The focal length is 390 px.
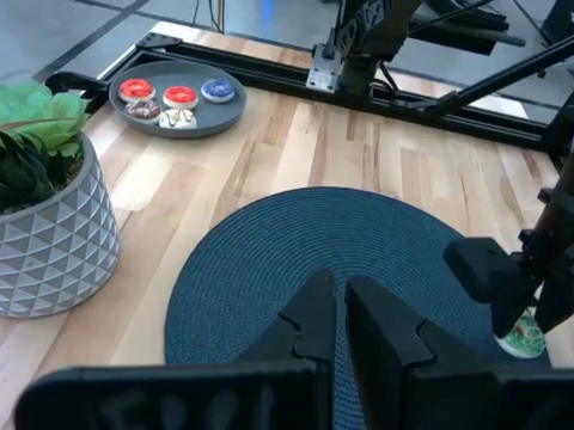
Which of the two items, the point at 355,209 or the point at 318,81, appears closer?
the point at 355,209

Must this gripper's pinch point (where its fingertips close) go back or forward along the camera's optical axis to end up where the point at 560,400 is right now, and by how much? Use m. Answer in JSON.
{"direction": "back", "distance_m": 0.074}

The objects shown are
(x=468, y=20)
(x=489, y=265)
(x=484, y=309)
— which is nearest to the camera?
(x=489, y=265)

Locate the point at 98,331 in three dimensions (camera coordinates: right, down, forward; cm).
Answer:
(-16.4, 10.2, 34.5)

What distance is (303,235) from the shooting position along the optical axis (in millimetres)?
448

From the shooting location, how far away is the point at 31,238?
283mm

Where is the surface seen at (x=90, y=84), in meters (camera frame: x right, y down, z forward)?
(-0.278, -0.186, 0.564)

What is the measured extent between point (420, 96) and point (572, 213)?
476mm

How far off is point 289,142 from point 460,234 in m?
0.270

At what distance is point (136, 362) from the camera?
0.330m

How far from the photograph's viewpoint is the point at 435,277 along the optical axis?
0.430 metres

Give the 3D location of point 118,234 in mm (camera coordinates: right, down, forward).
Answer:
(-167, 20, 394)

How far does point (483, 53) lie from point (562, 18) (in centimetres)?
327.0

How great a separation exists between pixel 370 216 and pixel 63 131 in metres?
0.335

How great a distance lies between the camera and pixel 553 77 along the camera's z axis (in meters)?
3.107

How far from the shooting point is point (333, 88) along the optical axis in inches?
26.04

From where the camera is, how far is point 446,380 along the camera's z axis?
0.154 ft

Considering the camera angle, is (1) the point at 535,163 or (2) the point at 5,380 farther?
(1) the point at 535,163

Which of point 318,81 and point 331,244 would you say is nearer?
point 331,244

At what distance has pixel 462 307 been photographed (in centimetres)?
40.5

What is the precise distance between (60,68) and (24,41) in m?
0.382

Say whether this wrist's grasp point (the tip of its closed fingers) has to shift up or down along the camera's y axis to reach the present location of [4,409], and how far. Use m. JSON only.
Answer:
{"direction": "down", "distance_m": 0.124}

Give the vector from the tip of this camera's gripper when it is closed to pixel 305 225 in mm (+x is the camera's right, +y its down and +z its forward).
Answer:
(6, -8, 352)

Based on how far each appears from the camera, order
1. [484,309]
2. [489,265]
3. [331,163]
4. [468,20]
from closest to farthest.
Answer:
[489,265] → [484,309] → [331,163] → [468,20]

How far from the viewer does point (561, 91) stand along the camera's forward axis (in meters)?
2.911

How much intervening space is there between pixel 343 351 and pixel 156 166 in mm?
323

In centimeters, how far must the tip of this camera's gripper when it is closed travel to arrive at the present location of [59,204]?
25.1
